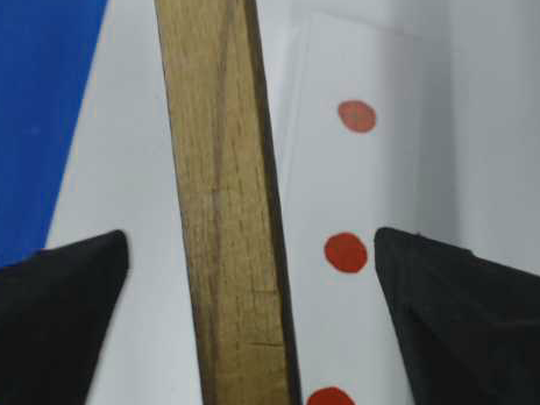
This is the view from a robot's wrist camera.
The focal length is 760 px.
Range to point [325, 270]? 289mm
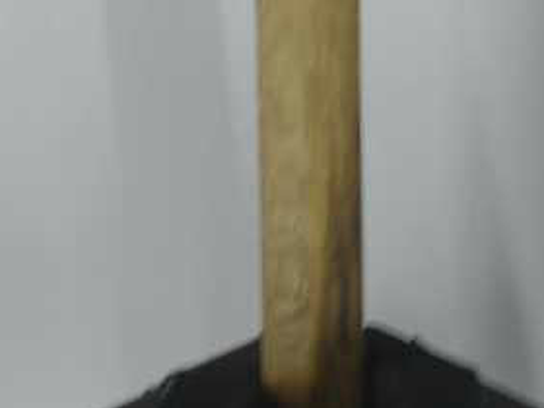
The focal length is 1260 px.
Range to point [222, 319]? 199mm
